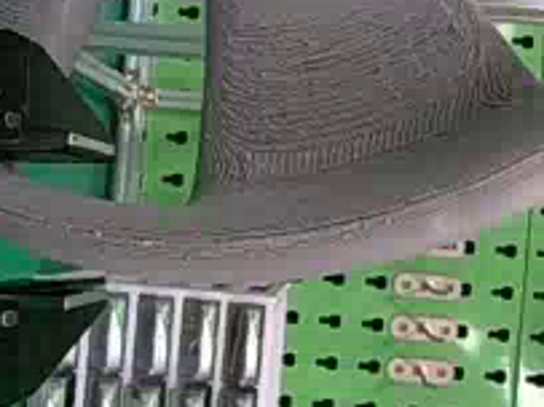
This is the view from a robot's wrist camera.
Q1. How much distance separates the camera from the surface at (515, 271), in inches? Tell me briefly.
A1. Somewhere near 25.6 inches.

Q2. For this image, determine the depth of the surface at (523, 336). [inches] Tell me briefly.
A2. Approximately 25.5 inches.

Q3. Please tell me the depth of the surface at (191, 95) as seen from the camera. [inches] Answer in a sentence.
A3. I'd say 27.2 inches.

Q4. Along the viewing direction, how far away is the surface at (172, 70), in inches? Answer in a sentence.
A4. It's roughly 28.0 inches from the lens.

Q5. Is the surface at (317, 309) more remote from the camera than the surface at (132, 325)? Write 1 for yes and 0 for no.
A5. 1

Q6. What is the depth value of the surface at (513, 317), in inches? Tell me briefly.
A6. Around 25.6 inches.

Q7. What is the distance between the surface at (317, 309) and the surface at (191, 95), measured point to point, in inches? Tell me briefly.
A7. About 11.4 inches, straight-line.

